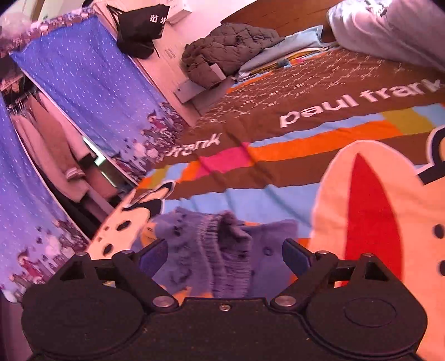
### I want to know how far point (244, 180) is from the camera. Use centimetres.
33.5 centimetres

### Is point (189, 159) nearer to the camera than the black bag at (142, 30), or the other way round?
Point (189, 159)

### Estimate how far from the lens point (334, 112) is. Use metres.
0.341 metres

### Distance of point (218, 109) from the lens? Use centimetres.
85.2 centimetres

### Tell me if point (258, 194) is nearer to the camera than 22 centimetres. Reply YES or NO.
NO

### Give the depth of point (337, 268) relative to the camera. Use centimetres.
7.6 centimetres

